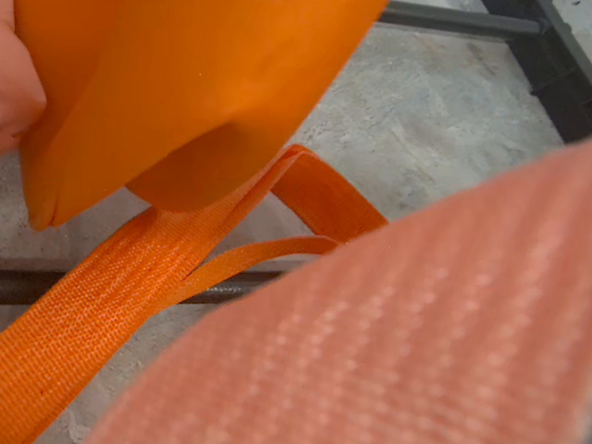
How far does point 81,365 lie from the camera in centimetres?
14.4

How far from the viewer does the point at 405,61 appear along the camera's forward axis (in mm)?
405

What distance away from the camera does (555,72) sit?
44.7 centimetres

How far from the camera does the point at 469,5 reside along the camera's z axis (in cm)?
48.3

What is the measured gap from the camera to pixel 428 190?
0.347m

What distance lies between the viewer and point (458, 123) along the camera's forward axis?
15.54 inches

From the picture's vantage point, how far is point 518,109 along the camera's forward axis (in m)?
0.434
